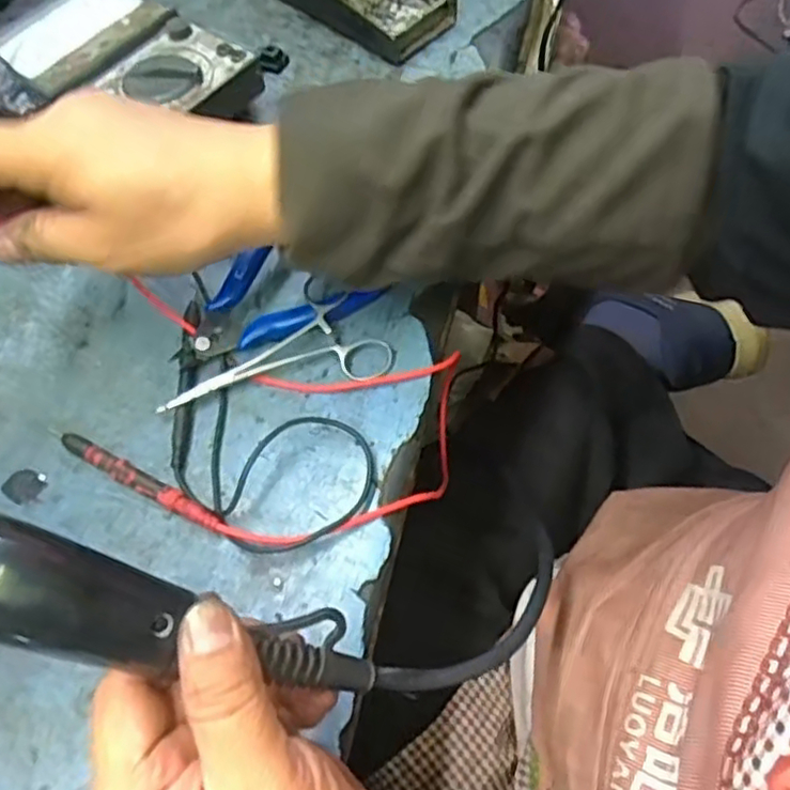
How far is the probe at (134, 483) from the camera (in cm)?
36.9
